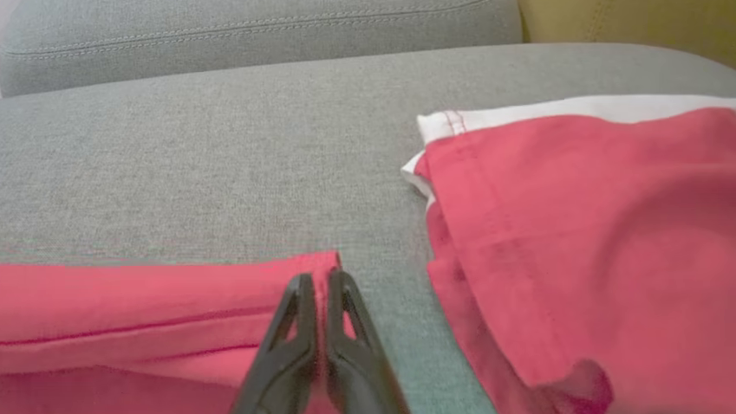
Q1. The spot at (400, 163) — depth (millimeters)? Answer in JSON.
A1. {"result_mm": 211}

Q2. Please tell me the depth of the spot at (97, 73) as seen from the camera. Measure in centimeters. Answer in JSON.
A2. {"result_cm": 39.3}

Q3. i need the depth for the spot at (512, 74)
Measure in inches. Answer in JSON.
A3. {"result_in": 11.1}

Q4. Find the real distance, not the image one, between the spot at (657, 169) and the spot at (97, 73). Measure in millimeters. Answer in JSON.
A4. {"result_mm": 444}

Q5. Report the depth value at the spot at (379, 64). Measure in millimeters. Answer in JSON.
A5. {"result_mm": 299}

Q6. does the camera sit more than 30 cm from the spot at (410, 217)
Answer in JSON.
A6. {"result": false}

